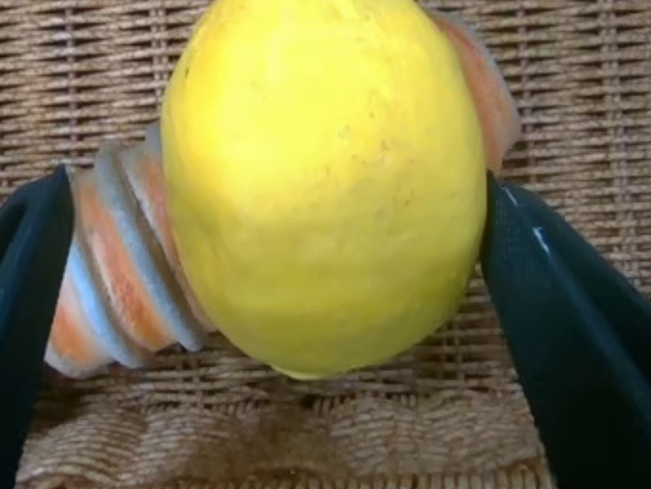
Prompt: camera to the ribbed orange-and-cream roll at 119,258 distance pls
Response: Roughly 153 mm.

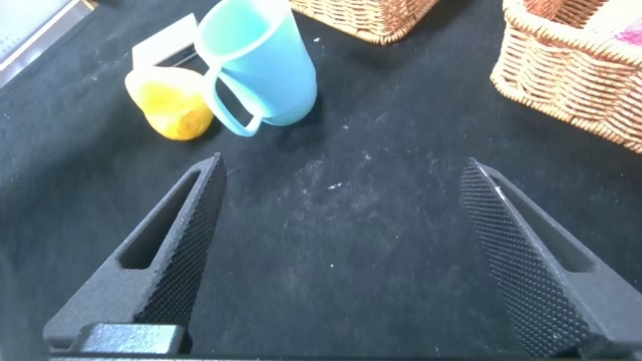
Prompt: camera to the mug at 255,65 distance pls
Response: Roughly 240 mm.

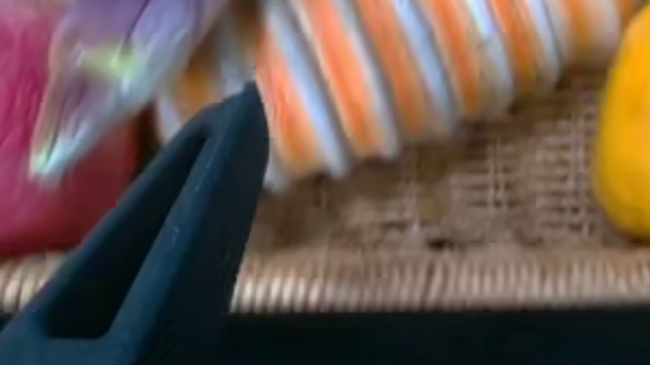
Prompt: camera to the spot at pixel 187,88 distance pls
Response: Roughly 190 mm.

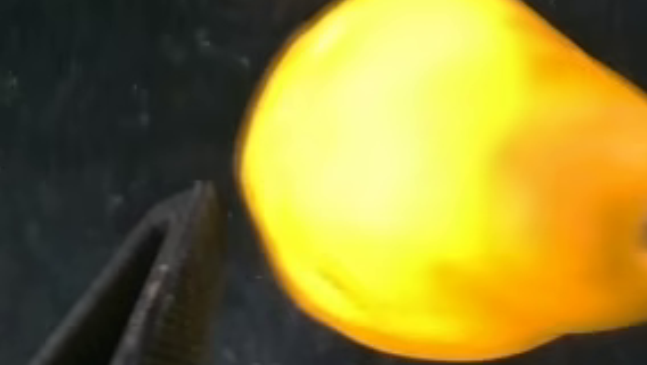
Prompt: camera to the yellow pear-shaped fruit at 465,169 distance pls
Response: Roughly 83 mm.

